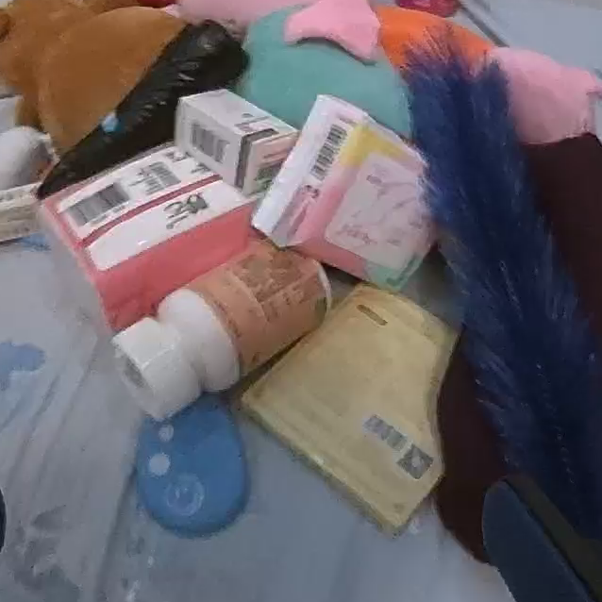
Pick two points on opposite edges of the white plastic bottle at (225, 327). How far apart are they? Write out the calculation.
Real size ≈ 4.7 cm
Endpoints: (196, 280), (252, 369)
Size in pixels = √((252 − 196)² + (369 − 280)²) = 105 px
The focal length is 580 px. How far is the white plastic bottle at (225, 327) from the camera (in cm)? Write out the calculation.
Distance = focal length × real size ÷ size in pixels = 580 × 4.7 ÷ 105 = 26.0 cm
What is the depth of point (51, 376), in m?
0.313
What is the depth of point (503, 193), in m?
0.248
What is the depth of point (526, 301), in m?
0.226
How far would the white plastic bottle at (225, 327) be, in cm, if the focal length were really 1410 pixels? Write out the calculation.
Distance = focal length × real size ÷ size in pixels = 1410 × 4.7 ÷ 105 = 63.1 cm
